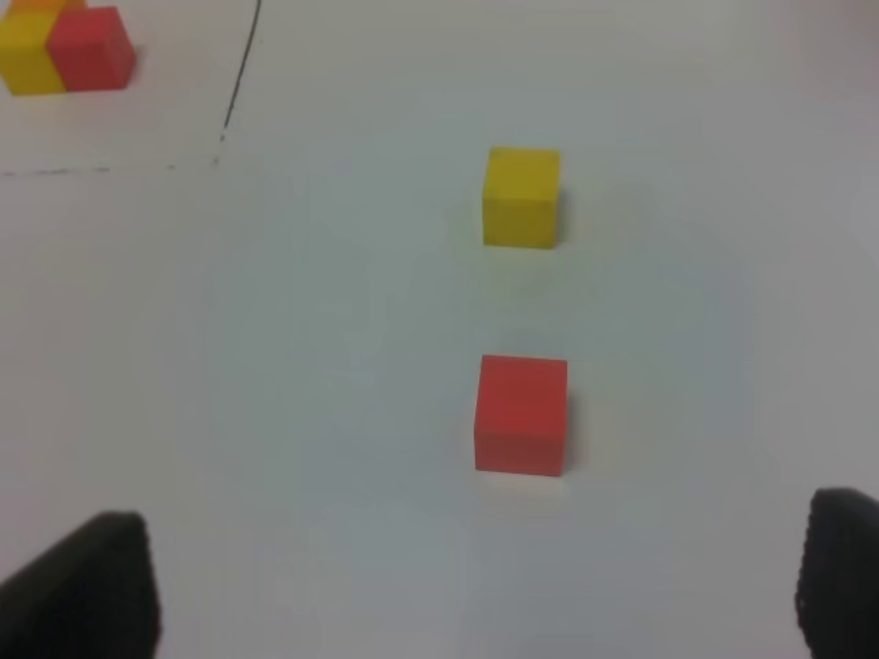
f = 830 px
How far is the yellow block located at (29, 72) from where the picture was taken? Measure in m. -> About 0.577m.
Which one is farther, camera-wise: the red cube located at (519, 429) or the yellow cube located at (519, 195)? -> The yellow cube is the farther one.
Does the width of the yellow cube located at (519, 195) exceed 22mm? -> Yes.
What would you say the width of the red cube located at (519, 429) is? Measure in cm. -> About 4.0cm, judging by the image.
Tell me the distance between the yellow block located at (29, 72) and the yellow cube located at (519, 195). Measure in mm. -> roughly 361mm
